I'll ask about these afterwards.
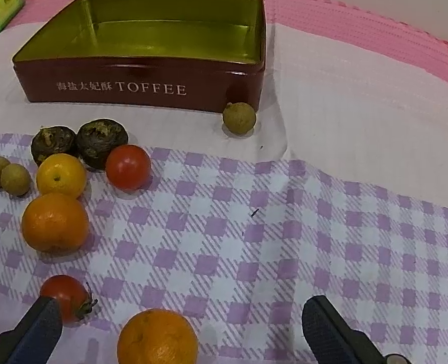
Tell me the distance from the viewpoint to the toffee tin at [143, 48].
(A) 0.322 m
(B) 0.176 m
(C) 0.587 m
A
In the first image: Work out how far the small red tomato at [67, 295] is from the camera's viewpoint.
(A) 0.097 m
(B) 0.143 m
B
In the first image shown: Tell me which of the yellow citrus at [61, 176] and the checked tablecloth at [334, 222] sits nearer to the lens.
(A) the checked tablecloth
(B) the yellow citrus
B
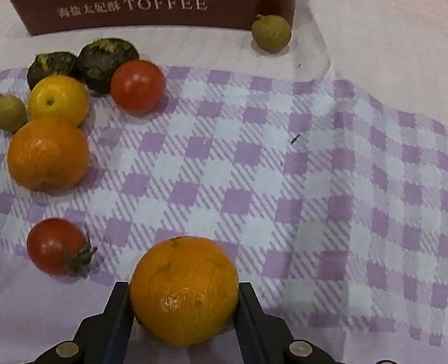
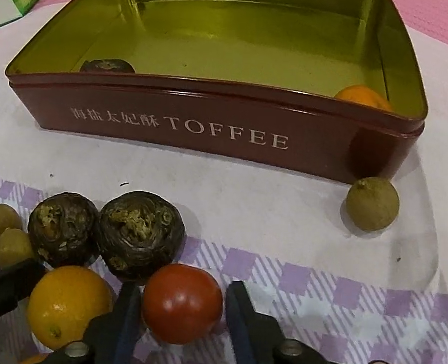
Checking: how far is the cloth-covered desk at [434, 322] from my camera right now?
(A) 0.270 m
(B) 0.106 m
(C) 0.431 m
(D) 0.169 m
B
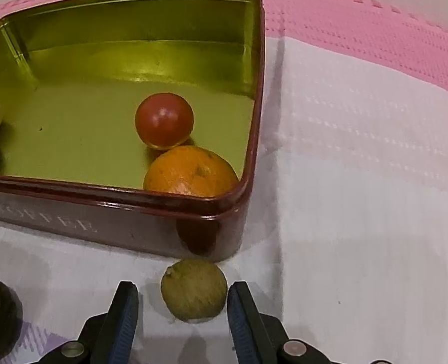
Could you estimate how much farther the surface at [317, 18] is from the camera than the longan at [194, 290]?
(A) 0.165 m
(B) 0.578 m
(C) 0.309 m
A
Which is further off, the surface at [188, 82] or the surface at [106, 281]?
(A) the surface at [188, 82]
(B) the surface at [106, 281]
A
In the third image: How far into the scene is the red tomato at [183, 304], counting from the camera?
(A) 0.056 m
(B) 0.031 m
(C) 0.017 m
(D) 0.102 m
D
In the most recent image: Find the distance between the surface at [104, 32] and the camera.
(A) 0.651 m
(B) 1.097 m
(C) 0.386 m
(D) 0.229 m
D
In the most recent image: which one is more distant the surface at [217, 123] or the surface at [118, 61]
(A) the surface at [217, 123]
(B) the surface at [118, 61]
B
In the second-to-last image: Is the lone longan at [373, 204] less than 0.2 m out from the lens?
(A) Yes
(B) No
A
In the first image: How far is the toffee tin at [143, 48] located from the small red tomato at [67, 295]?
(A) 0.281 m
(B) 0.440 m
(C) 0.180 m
A
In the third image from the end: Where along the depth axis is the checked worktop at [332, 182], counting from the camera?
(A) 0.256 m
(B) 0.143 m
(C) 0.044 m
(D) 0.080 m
B
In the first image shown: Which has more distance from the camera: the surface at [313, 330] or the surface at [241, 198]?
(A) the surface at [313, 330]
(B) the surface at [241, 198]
B
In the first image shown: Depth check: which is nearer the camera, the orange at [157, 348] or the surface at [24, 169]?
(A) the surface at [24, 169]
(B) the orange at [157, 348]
B
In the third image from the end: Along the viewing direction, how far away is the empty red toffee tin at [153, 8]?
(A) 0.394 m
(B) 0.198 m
B
